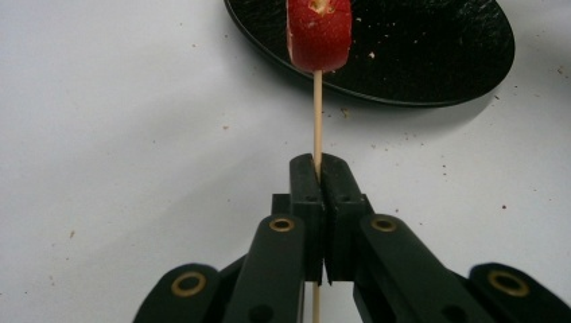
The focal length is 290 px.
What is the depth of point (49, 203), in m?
0.128
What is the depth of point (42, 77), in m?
0.162
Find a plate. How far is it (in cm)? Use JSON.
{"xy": [432, 50], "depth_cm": 20.4}
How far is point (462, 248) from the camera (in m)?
0.142
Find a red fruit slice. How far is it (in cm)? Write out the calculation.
Pixel: (319, 18)
Edge pixels: (287, 35), (350, 35)
Apparent size = 350 - 287 = 63 px
Actual size: about 1.9 cm
Distance = focal length * actual size / apparent size = 290 * 1.9 / 63 = 8.7 cm
